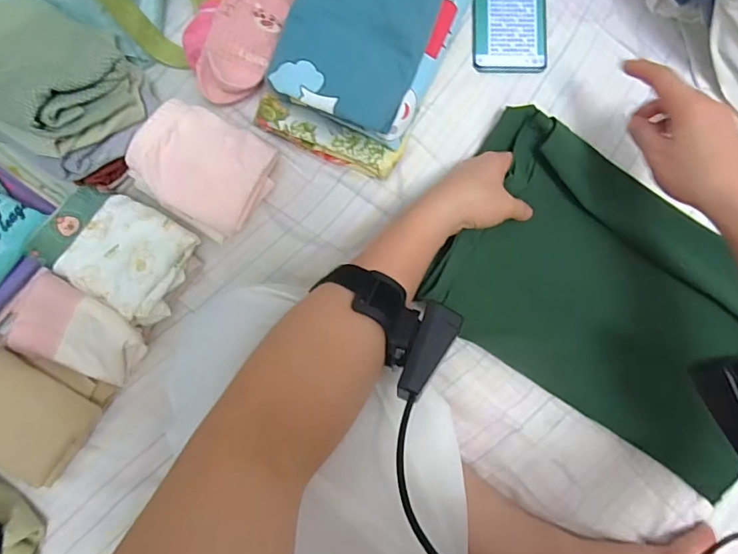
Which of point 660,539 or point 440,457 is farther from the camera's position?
point 660,539

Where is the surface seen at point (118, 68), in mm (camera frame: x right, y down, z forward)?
(-196, -166, 383)

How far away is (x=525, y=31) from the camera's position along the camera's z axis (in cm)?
44.6

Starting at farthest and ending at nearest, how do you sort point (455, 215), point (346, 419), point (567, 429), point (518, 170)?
point (567, 429), point (518, 170), point (455, 215), point (346, 419)

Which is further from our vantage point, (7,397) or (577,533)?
(577,533)

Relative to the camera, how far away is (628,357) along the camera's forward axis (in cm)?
45.7

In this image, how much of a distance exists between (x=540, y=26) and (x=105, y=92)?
1.307ft

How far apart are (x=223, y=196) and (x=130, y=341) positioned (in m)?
0.145

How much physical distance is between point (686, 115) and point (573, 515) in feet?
1.271

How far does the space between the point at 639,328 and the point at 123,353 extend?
0.475 metres

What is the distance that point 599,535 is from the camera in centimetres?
47.5

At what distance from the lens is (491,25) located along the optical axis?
44.8cm

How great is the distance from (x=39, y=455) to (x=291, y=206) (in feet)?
0.987

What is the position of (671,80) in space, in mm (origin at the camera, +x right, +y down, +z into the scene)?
(222, -144, 320)

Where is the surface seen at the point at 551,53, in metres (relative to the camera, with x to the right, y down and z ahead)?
(0.185, -0.226, 0.448)

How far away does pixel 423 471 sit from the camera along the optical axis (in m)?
0.390

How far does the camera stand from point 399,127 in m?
0.411

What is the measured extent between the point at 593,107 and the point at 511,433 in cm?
33.6

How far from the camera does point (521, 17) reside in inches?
17.53

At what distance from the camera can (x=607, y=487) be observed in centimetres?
47.1

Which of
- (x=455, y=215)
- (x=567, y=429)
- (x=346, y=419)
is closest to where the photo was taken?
(x=346, y=419)

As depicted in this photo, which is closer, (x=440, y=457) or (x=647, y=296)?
(x=440, y=457)

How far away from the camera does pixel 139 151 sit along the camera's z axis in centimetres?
40.6
